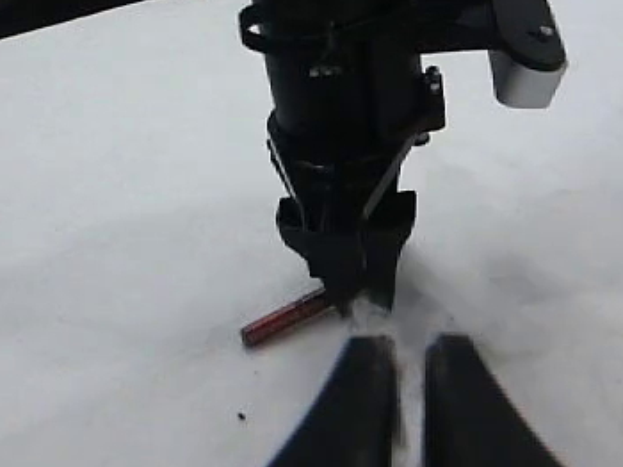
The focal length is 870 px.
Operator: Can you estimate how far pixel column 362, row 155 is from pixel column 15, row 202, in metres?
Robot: Estimated: 0.253 metres.
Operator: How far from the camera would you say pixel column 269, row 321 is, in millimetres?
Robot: The depth is 393 millimetres.
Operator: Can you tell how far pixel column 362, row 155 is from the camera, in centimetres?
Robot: 32.5 centimetres.
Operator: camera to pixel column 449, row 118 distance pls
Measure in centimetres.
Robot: 52.6 centimetres from the camera.
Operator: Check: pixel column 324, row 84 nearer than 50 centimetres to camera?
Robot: Yes
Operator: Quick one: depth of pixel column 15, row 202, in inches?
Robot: I'd say 19.8 inches.
